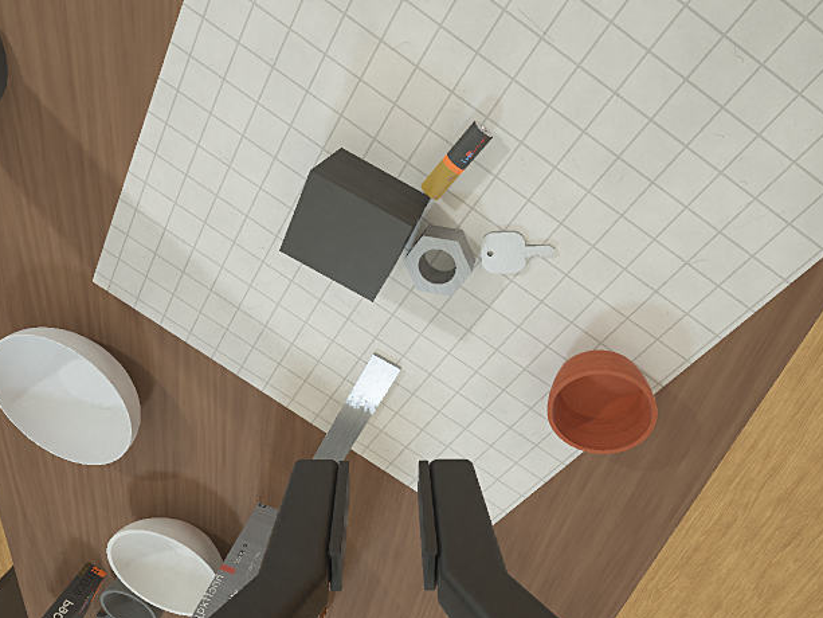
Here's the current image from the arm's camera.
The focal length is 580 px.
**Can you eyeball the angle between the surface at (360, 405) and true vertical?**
~90 deg

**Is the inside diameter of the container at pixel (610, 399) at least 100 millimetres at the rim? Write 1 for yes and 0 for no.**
0

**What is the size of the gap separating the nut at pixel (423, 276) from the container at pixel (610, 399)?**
~90 millimetres

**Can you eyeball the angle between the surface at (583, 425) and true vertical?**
~11 deg

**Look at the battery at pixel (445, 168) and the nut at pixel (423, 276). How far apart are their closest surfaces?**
~20 millimetres

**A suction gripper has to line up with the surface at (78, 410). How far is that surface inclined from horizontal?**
~30 deg

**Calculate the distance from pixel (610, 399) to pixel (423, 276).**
~159 millimetres

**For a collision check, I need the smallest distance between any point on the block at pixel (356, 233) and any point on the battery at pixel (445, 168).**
~4 millimetres

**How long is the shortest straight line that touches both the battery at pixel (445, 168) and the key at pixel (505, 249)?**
~38 millimetres

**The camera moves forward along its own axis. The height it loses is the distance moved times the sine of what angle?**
~59 deg

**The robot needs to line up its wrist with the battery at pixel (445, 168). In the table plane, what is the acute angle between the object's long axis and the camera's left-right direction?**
~52 deg

